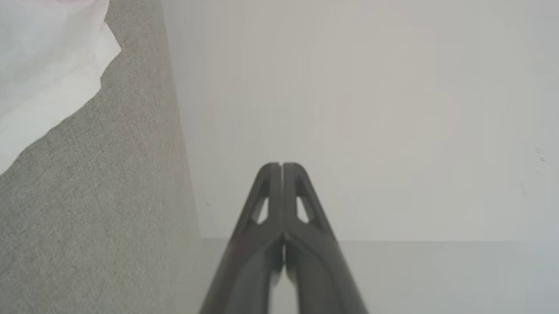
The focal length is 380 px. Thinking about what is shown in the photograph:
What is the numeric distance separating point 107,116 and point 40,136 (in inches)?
3.05

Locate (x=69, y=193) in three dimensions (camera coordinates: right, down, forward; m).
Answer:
(-0.119, 0.020, 0.217)

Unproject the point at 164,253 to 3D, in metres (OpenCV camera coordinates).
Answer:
(-0.107, 0.088, 0.361)

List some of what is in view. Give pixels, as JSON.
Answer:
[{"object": "little triangular cut-out", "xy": [263, 211]}]

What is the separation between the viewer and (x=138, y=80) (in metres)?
0.299

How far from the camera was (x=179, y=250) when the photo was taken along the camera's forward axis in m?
0.408

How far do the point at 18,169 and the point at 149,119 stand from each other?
0.148 m

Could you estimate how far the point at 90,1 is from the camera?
0.196 meters

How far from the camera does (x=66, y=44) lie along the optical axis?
0.603ft

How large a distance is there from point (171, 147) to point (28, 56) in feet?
0.779

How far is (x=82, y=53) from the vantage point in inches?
7.70

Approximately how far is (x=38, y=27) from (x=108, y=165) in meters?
0.126

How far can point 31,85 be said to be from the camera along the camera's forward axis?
0.166 m

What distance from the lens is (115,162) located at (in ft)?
0.869

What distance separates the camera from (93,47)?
0.678ft
